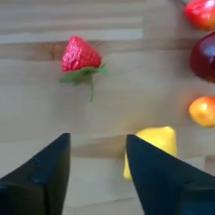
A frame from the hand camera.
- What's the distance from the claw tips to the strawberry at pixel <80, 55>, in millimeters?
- The fingertips are 70 millimeters from the strawberry at pixel <80, 55>.
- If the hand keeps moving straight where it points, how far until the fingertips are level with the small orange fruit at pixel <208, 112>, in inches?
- Roughly 2.9 inches.
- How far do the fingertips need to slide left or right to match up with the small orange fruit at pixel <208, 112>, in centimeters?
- 11.1 centimeters to the right or so.
